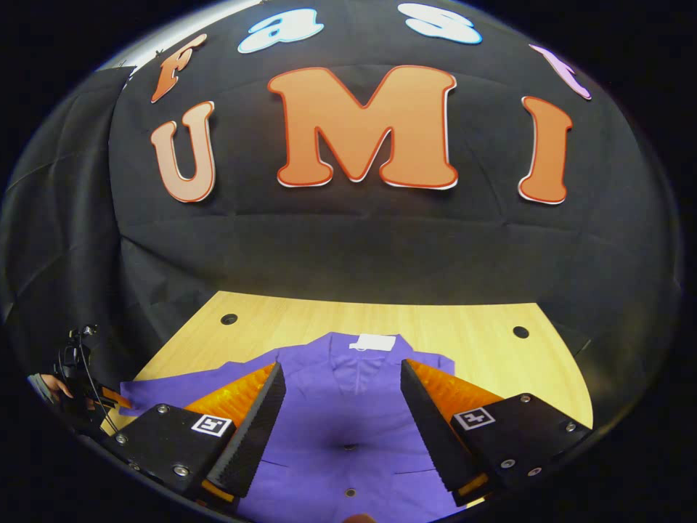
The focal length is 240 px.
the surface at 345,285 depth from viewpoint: 0.65 m
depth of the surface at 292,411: 0.33 m
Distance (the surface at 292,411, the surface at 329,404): 0.07 m
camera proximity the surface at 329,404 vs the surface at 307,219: The surface at 329,404
